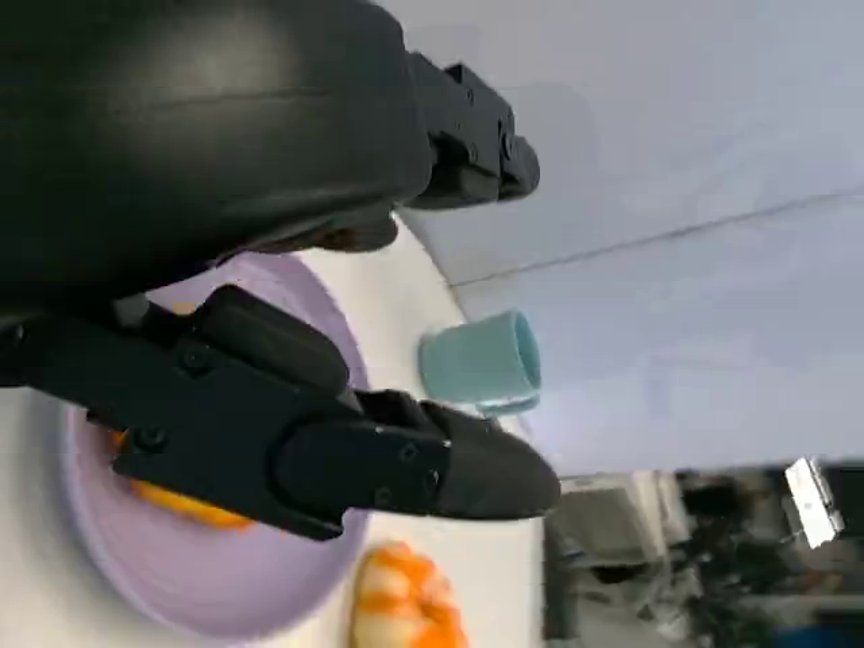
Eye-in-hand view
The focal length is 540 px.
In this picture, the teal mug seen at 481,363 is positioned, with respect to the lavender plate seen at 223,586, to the right.
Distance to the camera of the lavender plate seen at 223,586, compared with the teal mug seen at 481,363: closer.
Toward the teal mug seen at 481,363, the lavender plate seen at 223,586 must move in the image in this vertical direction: up.
